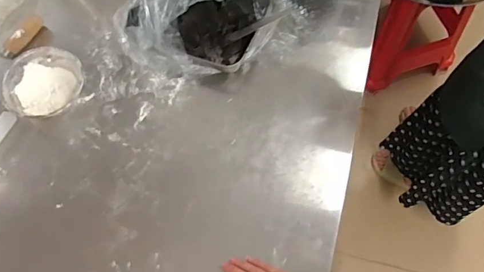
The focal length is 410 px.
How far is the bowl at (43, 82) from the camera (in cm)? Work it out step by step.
Edge pixels: (2, 82), (84, 82)
True size: about 15.4 cm
Size in the image = 84 - 2 = 82 px
Depth = focal length * true size / size in the image = 410 * 15.4 / 82 = 77.0 cm
